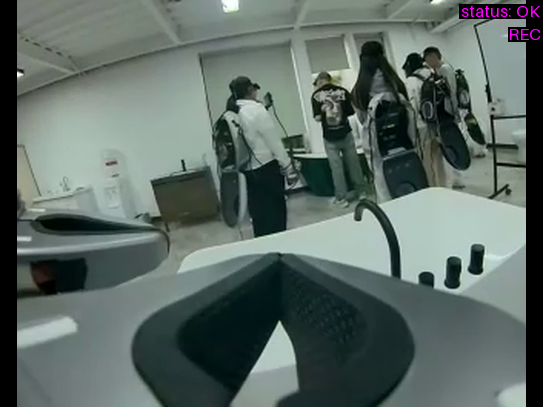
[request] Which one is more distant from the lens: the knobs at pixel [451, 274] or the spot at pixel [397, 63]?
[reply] the spot at pixel [397, 63]
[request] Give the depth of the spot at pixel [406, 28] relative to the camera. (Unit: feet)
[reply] 9.7 feet
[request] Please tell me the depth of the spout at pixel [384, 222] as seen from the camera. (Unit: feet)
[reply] 1.6 feet
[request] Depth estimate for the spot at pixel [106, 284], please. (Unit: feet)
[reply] 0.4 feet
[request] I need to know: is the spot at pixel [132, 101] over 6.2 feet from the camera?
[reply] yep
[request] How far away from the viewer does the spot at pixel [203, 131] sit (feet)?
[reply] 10.5 feet
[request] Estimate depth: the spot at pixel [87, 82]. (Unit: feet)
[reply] 9.3 feet
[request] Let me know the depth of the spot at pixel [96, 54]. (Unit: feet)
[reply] 8.6 feet
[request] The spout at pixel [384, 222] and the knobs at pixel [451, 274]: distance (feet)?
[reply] 0.9 feet
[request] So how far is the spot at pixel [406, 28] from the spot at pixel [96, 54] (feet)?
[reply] 17.3 feet
